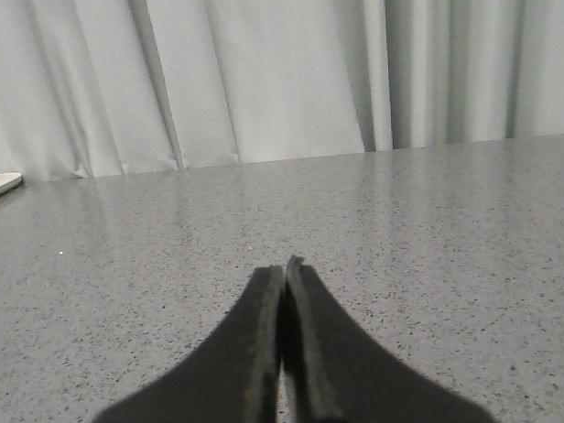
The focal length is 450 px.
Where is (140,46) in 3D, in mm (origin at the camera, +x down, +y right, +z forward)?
(-234, -200, 629)

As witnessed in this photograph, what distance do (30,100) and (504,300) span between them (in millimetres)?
668

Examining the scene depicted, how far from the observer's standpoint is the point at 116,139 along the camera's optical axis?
0.677 meters

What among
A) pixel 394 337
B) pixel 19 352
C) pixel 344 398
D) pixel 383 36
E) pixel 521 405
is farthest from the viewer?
pixel 383 36

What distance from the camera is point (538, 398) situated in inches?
8.54

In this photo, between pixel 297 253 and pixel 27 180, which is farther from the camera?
pixel 27 180

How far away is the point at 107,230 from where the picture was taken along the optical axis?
483mm

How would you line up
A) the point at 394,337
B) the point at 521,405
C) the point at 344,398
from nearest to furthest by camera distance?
the point at 344,398 < the point at 521,405 < the point at 394,337

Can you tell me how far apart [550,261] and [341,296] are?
15.7 cm

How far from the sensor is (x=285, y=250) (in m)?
0.392

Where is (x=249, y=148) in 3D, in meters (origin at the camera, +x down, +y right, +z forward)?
(-0.098, -0.051, 0.696)

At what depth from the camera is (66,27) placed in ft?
2.053

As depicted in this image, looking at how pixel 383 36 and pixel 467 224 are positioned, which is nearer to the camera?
pixel 467 224

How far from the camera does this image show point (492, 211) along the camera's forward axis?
16.86 inches

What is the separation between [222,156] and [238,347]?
0.631 meters

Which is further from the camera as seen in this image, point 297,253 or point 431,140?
point 431,140

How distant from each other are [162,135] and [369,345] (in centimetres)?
64.4

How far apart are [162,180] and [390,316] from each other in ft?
1.466

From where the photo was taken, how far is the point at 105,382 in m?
0.258

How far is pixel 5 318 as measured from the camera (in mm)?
334

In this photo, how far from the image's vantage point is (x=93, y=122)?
0.673 meters

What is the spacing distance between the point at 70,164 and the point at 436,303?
60.1 cm

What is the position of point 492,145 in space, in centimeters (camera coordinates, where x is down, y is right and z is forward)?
(-9.8, 30.8, 65.9)
